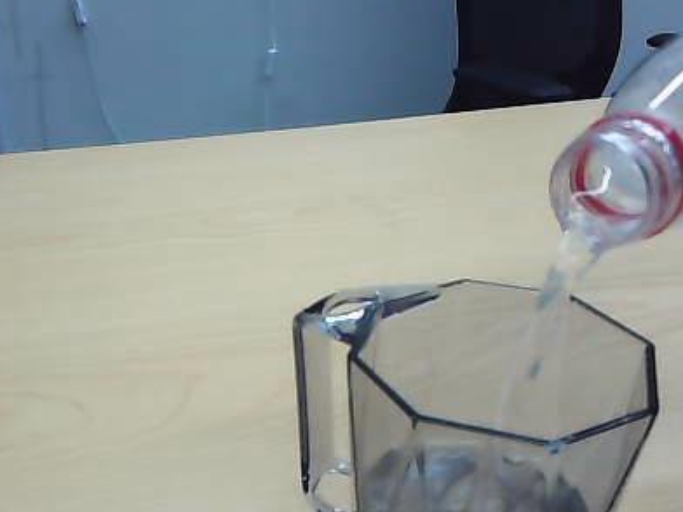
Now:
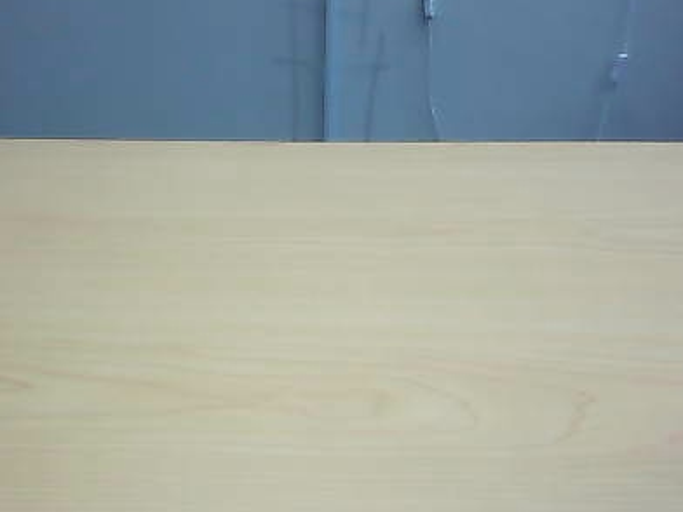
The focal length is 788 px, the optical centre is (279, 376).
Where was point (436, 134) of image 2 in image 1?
[115, 139]
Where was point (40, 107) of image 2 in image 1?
out of view
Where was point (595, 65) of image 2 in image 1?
[249, 61]
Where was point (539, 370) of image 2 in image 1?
[153, 358]
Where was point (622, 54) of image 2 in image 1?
[272, 50]
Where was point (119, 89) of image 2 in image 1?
out of view
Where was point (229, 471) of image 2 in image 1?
out of view
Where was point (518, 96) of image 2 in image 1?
[186, 96]
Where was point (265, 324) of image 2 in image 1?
out of view
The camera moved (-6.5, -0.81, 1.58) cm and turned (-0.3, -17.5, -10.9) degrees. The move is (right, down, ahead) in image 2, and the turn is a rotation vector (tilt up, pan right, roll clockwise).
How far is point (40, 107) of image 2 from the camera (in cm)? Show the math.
In image 1: out of view, so can't triangulate
Estimated depth ≈ 185.4 cm
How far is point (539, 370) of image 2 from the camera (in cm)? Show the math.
In image 1: (153, 358)
Lens distortion: small
With the camera's turn undone = (153, 358) rotated by (0.3, 17.5, 10.9) degrees = (400, 353)
Disparity in x = 400 - 539 = -139 px
Pixels from centre = 400 - 279 = 121 px
Depth = (focal length * move right - pixels from centre * move ahead) / disparity = (788 * (-6.5) - 121 * 1.58) / (-139) = (-5122 - 191.18) / (-139) = -5313.18 / (-139) = 38.2 cm
